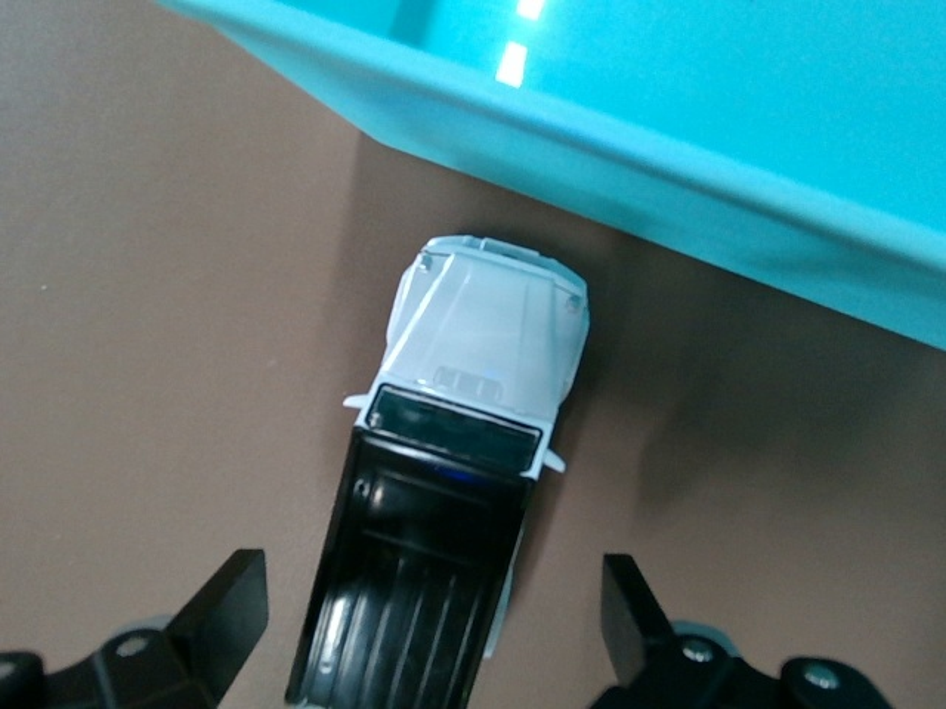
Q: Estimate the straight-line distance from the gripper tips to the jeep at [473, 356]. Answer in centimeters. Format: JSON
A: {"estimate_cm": 6.4}
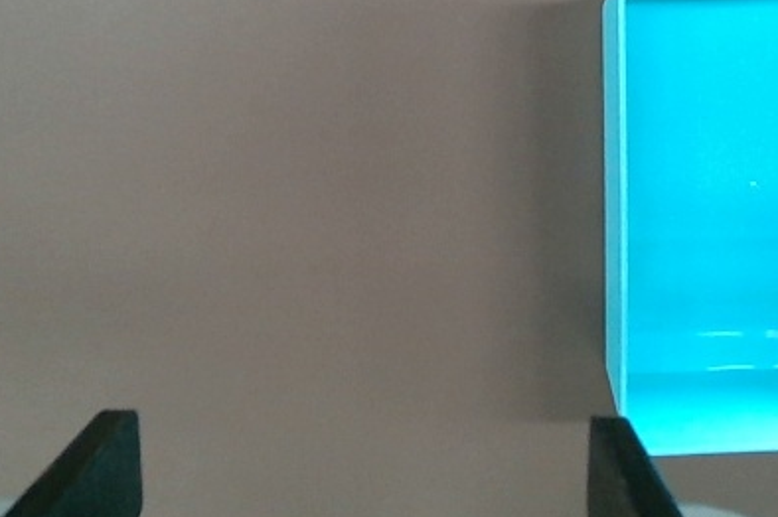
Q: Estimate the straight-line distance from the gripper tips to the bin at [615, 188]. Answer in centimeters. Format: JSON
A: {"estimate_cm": 40.3}
